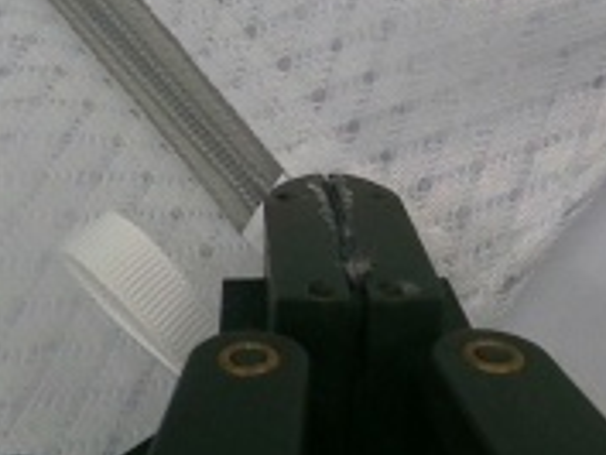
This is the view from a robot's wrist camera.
How far is the grey zipper at (107, 22) from me, looking through this camera? Answer in millimetres. A rough figure will do. 130
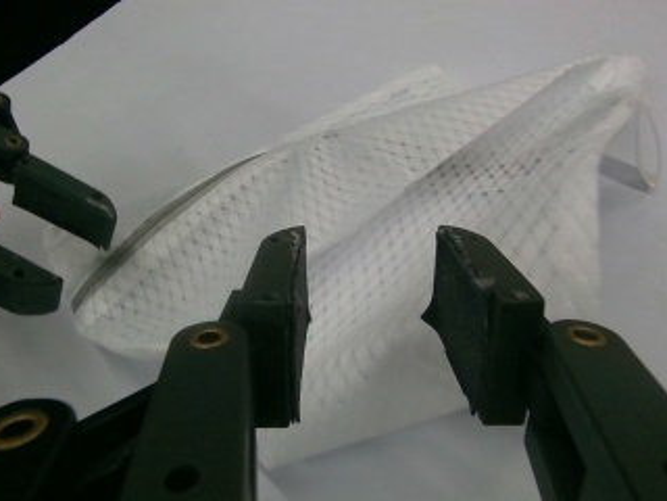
How far is point (559, 351) from me, looking through this camera? Answer in millimetres. A rough figure will do. 66
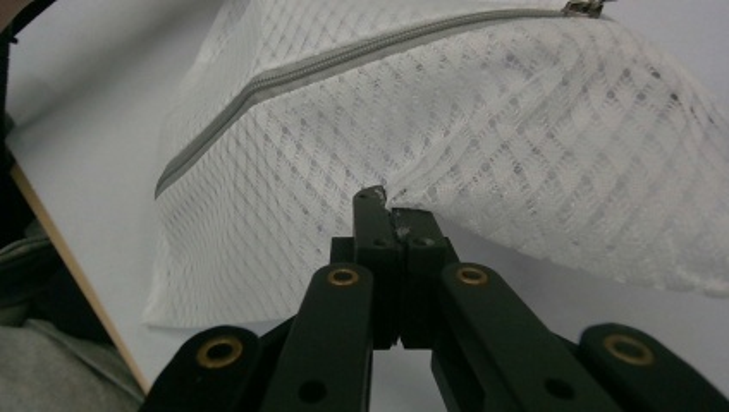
How far is the zipper at (361, 52) from me, looking through this camera? Answer in millimetres. A rough figure will do. 142
